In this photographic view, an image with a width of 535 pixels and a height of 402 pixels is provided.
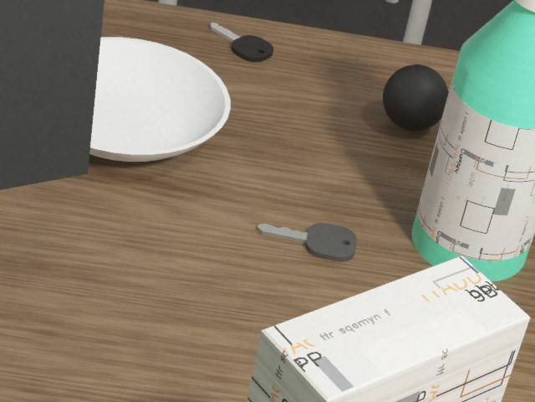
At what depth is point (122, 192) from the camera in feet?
2.633

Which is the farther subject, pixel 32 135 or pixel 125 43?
pixel 125 43

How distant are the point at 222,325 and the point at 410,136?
0.217 meters

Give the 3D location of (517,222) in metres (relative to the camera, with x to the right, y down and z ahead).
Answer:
(0.130, 0.011, 0.766)

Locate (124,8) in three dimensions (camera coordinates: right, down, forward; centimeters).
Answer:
(-9.3, -12.5, 95.6)

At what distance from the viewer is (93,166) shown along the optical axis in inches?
32.16

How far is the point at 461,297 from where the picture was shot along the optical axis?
0.510 metres

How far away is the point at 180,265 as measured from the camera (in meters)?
0.761

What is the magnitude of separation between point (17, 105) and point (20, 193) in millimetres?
187

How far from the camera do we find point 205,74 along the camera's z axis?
2.850ft

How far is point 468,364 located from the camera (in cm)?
50.2

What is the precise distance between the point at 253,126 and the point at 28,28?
300 mm

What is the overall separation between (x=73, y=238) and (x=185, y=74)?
0.505ft

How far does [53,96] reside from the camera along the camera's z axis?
0.613 meters

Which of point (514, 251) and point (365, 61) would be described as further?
point (365, 61)

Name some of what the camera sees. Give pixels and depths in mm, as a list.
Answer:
- ball [415,97]: 867 mm
- key [318,239]: 790 mm

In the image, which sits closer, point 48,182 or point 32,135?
point 32,135

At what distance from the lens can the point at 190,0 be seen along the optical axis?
2535 millimetres
